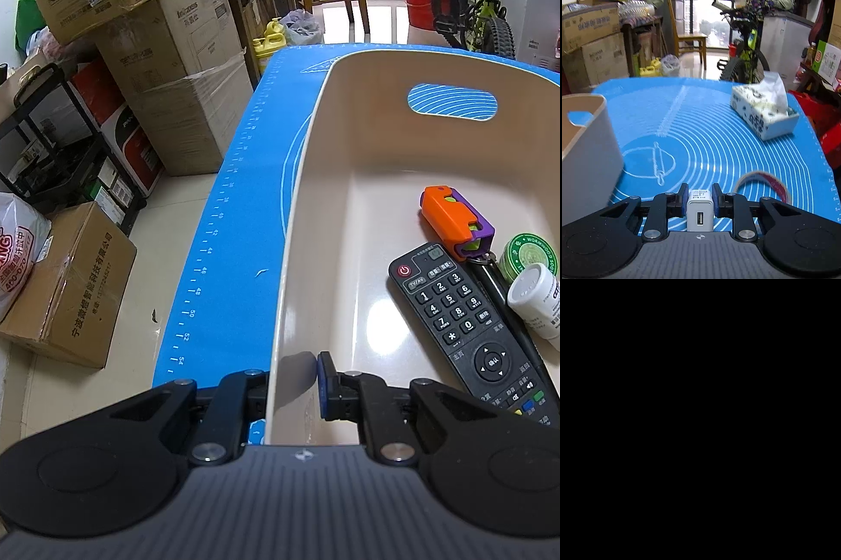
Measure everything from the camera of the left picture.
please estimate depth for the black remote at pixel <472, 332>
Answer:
About 17.4 cm
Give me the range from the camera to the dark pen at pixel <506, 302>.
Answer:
About 17.1 cm
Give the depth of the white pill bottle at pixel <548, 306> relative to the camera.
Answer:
About 14.5 cm
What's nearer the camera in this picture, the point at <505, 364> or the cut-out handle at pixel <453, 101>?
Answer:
The point at <505, 364>
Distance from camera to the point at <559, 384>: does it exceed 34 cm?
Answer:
No
